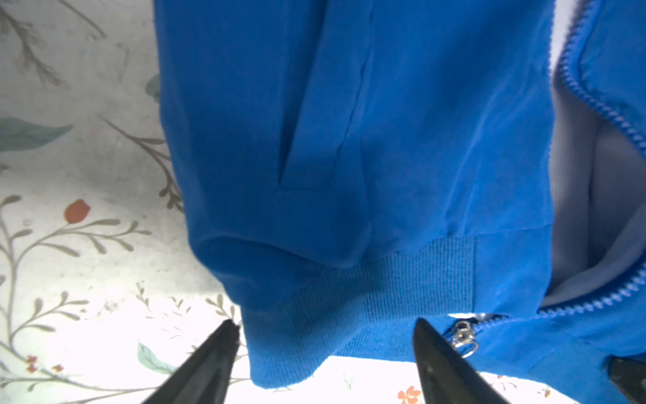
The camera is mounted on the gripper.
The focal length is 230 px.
Query: Reading the photo right to left like a line of Arabic text, do you come to the zipper teeth near (570, 55) after or before the photo's centre?
Result: before
Query: On which side should I place a label so it sits over the zipper teeth near (570, 55), right or left?
Result: right
